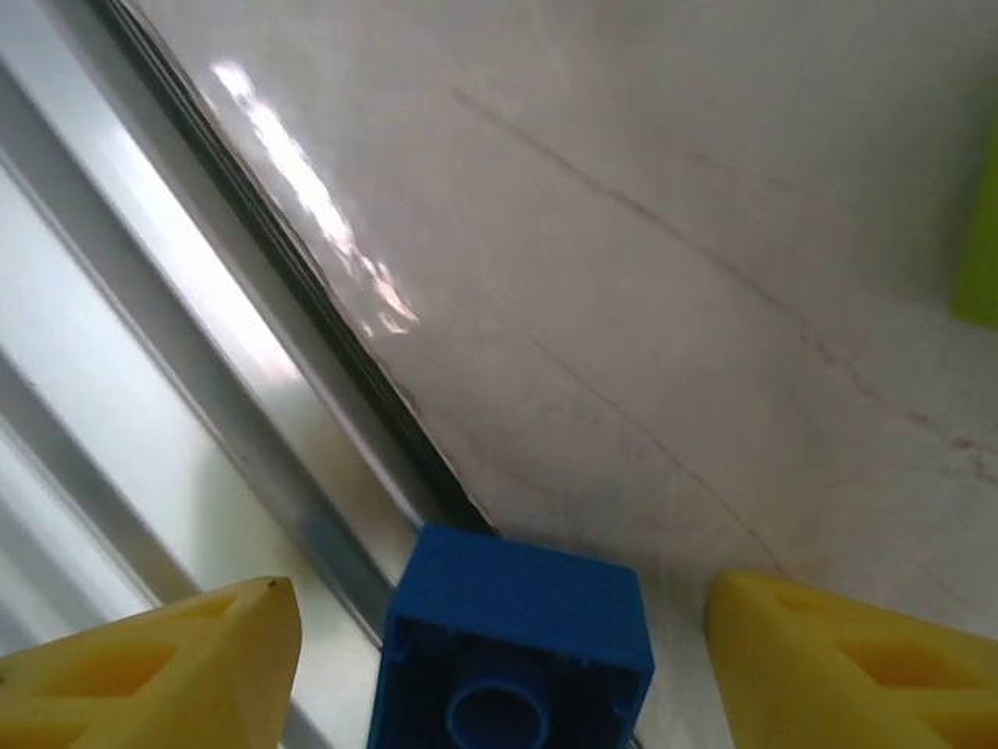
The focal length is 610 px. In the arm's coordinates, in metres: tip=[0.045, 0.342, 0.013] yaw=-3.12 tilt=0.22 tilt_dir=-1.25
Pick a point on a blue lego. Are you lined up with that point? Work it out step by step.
Blue lego: pixel (513, 643)
Spot straight below the gripper: (501, 607)
Gap right in the image ~ 0.003 m
Gap up in the image ~ 0.007 m, after correcting for the viewing angle (in raw pixels, the point is below the landing spot)
Image right, in the arm's axes = (cos(yaw), sin(yaw)) = (cos(-3.12), sin(-3.12)) = (-1.000, -0.022)
Image up, in the arm's axes = (-sin(yaw), cos(yaw)) = (0.022, -1.000)
Move = gap right * image right + gap up * image up = 0.003 * (-1.000, -0.022) + 0.007 * (0.022, -1.000) = (-0.003, -0.007) m
Target = tip + move = (0.045, 0.342) + (-0.003, -0.007) = (0.042, 0.335) m
Length of the move = sqrt((-0.003)**2 + (-0.007)**2) = 0.008 m
Lined up (within 0.02 m)? 0.008 < 0.02, so yes
